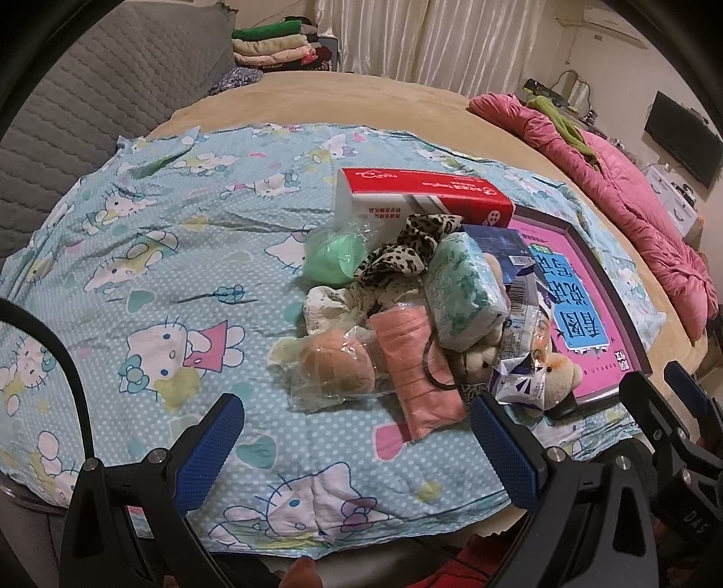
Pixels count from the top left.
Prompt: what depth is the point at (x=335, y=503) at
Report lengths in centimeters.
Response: 15.6

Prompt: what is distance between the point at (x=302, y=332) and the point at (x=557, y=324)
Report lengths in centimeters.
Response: 28.0

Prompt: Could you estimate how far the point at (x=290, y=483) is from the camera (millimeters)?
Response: 157

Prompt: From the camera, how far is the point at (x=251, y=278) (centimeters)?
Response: 23.9

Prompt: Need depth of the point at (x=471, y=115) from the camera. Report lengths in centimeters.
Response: 88.0

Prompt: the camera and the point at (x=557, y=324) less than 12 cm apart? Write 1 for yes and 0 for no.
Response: 0

